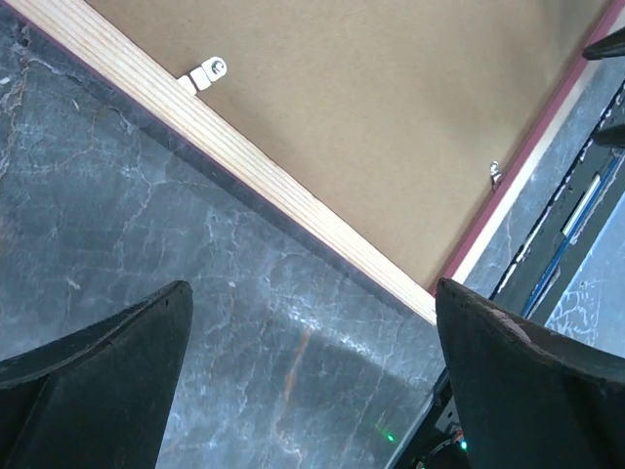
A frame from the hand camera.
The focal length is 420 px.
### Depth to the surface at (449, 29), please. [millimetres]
roughly 241 millimetres

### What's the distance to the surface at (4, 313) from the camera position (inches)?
roughly 6.4 inches

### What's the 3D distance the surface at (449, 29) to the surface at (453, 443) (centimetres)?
roughly 33.0 centimetres

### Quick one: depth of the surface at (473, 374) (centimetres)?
roughly 11.2 centimetres

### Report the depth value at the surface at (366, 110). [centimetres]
roughly 22.2 centimetres

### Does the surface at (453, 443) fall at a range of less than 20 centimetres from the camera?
no

